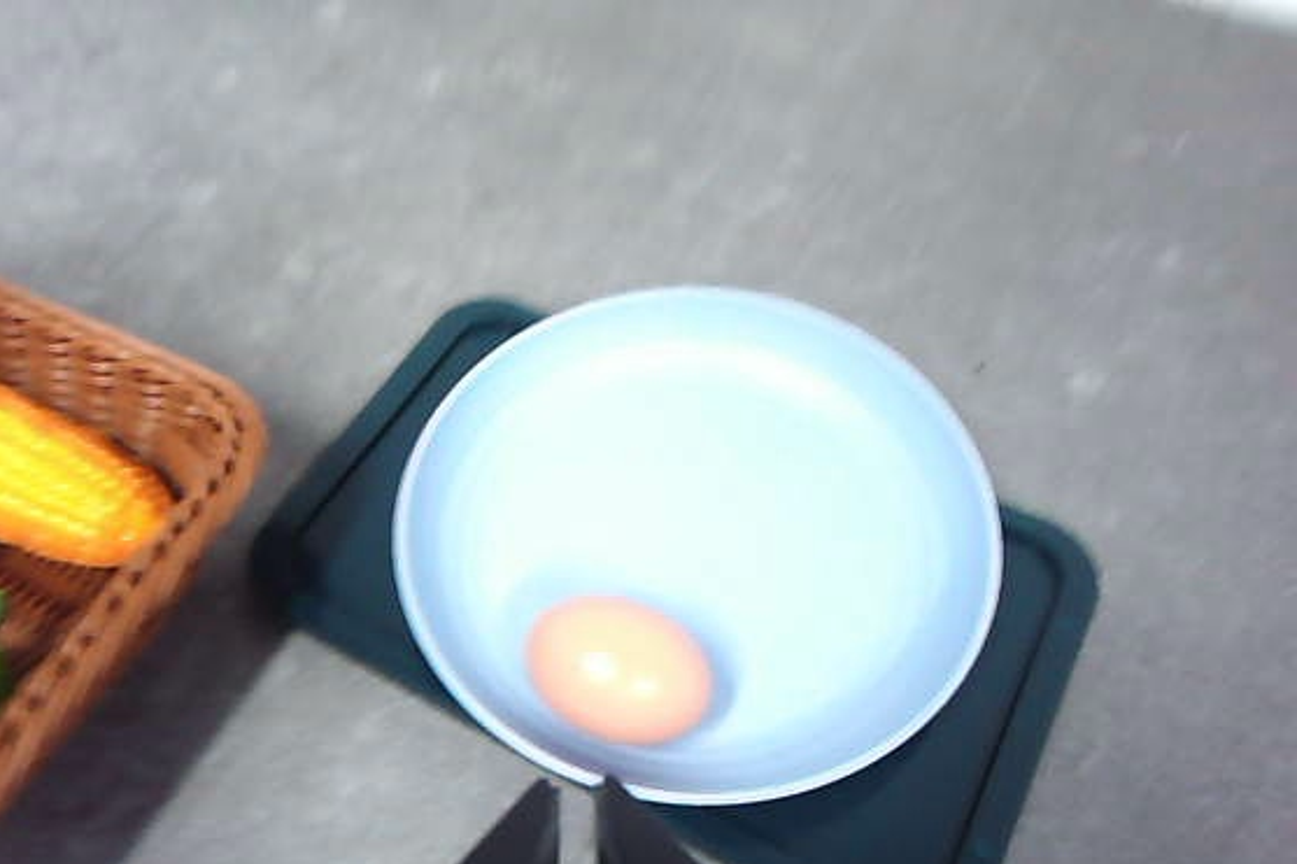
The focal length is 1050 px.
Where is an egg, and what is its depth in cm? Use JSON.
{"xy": [622, 669], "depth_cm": 30.9}
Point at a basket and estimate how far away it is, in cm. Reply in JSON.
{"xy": [52, 604], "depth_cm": 35.4}
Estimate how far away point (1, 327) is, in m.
0.362
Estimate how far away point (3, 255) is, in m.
0.456
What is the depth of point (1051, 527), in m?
0.373
